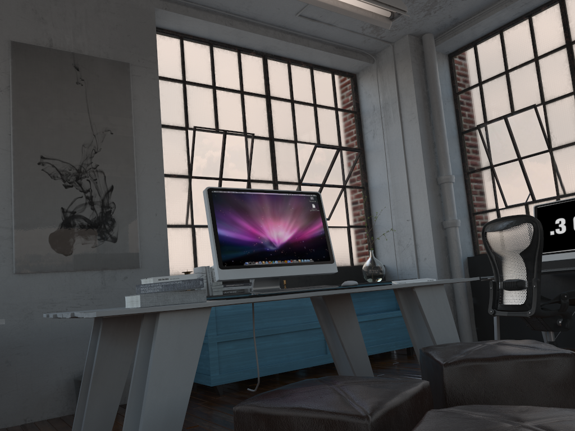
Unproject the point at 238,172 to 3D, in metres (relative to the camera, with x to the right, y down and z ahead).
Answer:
(-0.47, -0.54, 4.77)

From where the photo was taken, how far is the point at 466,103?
17.8ft

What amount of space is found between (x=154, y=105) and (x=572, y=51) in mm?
3730

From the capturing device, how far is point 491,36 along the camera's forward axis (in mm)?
5153

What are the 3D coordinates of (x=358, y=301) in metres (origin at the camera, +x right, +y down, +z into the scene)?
(0.67, 0.68, 4.67)

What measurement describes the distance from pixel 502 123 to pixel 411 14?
4.57 feet

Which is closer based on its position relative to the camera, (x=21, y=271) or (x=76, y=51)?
(x=21, y=271)

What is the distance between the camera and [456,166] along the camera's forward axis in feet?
17.5

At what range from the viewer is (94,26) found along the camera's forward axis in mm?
3884

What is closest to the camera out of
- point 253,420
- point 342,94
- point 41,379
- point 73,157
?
point 253,420

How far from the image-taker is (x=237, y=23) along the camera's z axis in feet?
15.3

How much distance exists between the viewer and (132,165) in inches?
152

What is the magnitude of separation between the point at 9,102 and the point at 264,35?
240cm

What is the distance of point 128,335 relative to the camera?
2.49 m

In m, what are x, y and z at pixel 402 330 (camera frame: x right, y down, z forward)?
(1.08, 0.95, 4.69)

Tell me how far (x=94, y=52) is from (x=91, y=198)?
3.82 feet

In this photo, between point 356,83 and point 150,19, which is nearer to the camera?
point 150,19

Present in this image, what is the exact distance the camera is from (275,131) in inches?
202

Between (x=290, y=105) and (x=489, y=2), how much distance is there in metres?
2.14

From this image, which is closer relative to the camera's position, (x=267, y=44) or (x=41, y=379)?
(x=41, y=379)

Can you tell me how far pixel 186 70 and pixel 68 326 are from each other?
2522 millimetres

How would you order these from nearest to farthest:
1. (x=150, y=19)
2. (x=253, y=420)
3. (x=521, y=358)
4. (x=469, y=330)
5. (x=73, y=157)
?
(x=253, y=420), (x=521, y=358), (x=73, y=157), (x=150, y=19), (x=469, y=330)

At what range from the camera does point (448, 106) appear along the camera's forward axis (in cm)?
543
